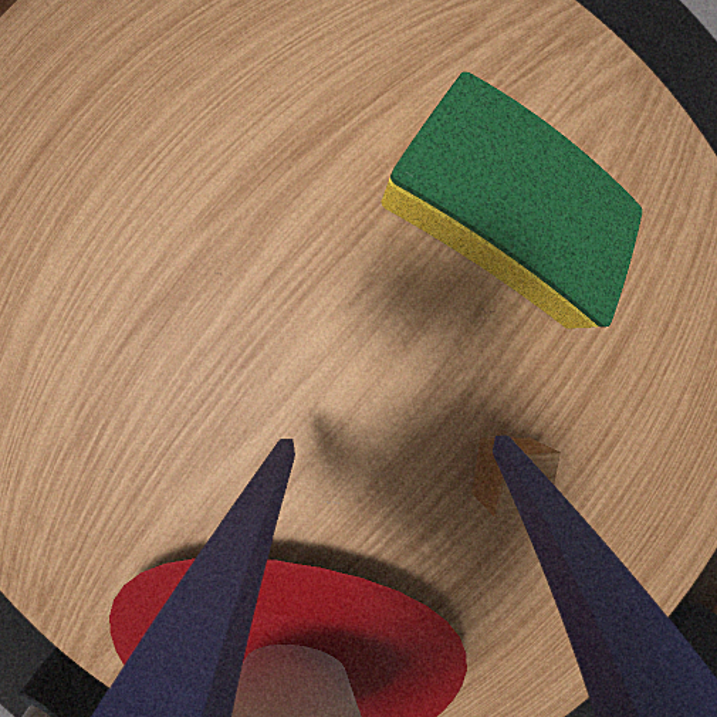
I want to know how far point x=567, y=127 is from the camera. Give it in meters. 0.146 m
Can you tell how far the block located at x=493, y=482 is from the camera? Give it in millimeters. 130 mm
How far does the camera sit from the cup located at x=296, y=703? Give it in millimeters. 98 mm
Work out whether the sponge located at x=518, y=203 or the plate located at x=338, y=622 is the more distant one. the plate
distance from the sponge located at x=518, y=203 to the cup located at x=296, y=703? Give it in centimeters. 22.9 cm
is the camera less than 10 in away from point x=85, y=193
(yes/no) yes
